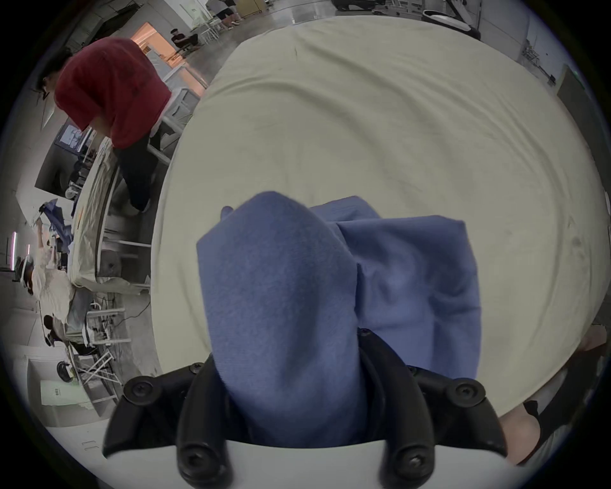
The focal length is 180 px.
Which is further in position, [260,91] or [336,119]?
[260,91]

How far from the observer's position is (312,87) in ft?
0.69

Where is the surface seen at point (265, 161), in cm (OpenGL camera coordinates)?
(-4.9, 10.2, -20.3)

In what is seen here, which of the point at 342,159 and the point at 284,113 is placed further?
the point at 284,113

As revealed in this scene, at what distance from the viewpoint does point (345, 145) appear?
177 millimetres

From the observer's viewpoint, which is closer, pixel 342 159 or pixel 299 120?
pixel 342 159

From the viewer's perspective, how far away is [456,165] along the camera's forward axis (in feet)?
0.46

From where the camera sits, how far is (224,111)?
0.26 meters

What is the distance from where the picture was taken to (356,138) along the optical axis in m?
0.17

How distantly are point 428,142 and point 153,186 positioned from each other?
1.59 m

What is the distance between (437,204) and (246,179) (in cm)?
21.3

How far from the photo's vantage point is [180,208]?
23.5cm

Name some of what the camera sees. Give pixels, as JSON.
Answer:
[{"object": "bunched shirt", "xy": [331, 292]}]

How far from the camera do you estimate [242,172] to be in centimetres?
21.0

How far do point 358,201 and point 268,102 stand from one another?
22.8 cm

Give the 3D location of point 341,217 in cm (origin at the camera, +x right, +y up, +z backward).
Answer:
(3.1, 2.4, -15.3)

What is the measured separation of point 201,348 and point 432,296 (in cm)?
25.7

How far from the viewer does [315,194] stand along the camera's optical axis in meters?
0.18
